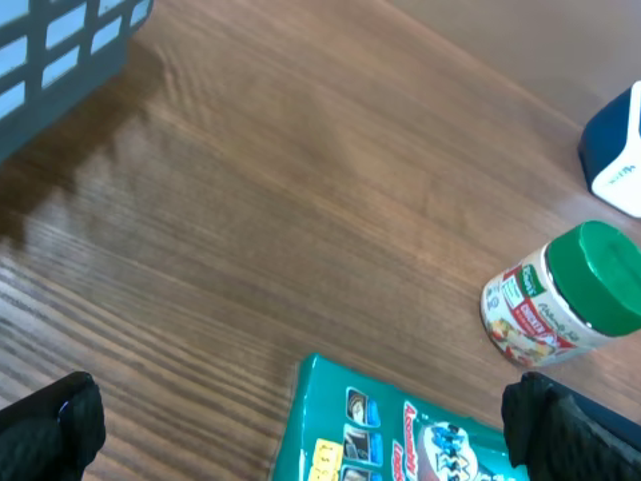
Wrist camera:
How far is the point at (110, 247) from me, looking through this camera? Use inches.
~8.5 in.
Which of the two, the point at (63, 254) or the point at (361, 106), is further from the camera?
The point at (361, 106).
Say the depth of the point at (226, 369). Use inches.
~8.2 in.
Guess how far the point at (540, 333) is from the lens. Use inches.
~10.4 in.
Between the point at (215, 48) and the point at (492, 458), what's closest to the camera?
The point at (492, 458).
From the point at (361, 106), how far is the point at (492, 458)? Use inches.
~11.3 in.
